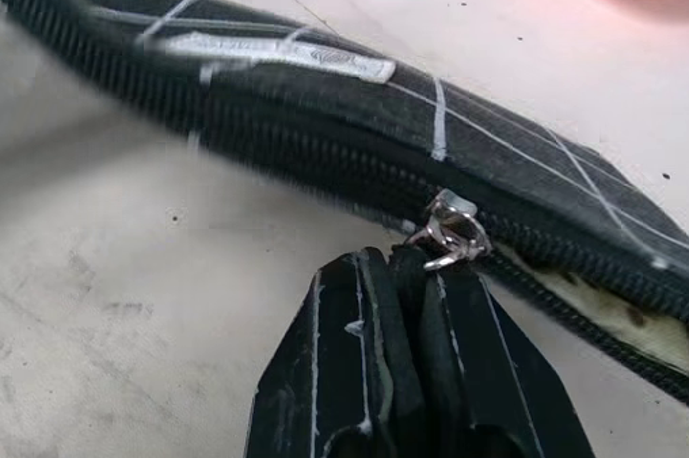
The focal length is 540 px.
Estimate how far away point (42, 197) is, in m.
0.163
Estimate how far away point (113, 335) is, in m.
0.143
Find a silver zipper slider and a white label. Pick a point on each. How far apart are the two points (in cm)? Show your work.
Silver zipper slider: pixel (455, 228), depth ≈ 8.4 cm
White label: pixel (313, 52), depth ≈ 9.8 cm
Offset in the image plane ≈ 3.9 cm
Depth offset = 9.8 − 8.4 = 1.4 cm
Straight-line distance = √(offset in the image plane² + depth offset²) = √(3.9² + 1.4²) = 4.1 cm
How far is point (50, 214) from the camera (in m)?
0.160
